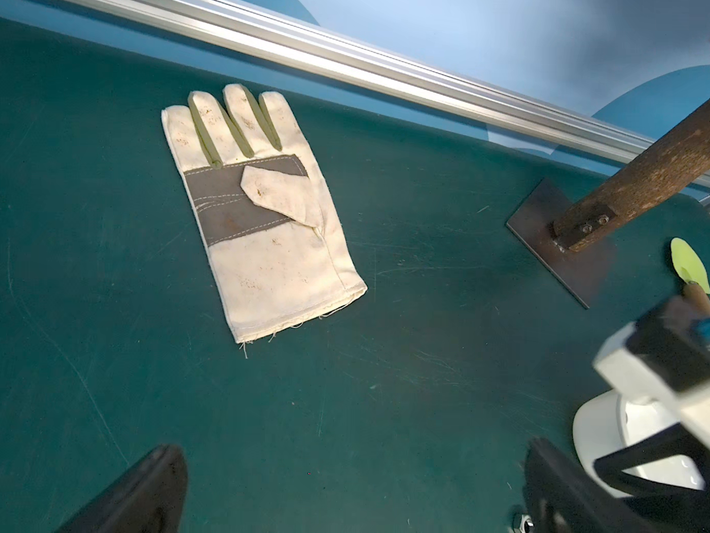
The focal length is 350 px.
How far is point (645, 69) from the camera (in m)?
0.42
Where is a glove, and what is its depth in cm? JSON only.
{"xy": [286, 277], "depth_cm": 30.6}
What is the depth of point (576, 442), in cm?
32.2
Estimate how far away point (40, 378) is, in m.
0.23
